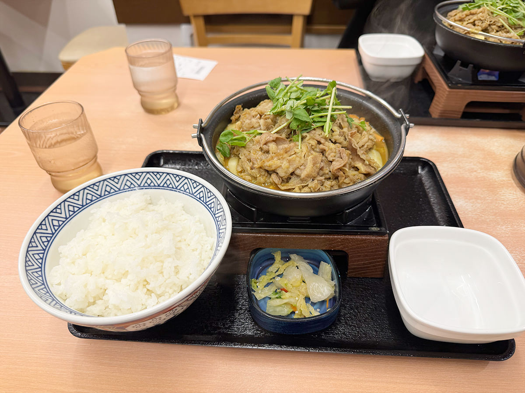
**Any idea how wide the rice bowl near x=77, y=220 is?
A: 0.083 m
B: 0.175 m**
B: 0.175 m

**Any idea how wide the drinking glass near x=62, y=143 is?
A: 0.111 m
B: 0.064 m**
B: 0.064 m

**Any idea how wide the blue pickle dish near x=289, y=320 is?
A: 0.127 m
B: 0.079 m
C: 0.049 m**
B: 0.079 m

